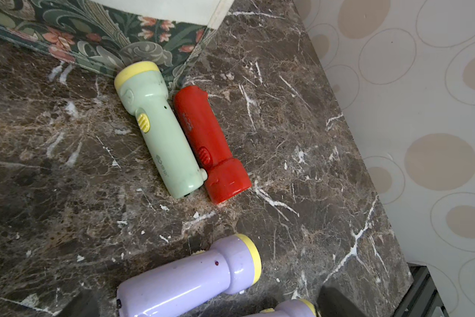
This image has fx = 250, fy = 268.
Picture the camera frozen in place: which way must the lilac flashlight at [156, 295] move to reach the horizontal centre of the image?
right
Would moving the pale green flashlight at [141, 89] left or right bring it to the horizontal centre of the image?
right
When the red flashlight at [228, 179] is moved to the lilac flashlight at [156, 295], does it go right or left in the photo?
left
